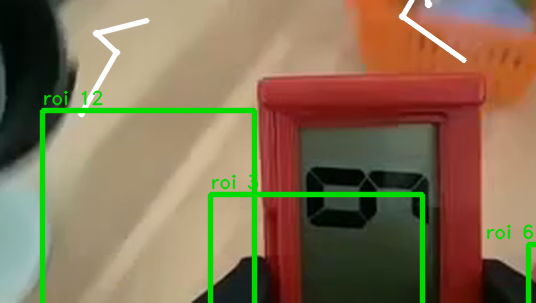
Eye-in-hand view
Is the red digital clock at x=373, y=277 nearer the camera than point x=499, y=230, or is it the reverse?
red digital clock at x=373, y=277
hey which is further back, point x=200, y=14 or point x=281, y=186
point x=200, y=14
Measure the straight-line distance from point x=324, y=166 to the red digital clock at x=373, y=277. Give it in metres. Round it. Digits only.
0.02
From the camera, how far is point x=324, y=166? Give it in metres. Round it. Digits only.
0.10
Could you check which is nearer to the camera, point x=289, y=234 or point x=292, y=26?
point x=289, y=234
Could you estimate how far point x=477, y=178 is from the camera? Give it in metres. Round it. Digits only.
0.10
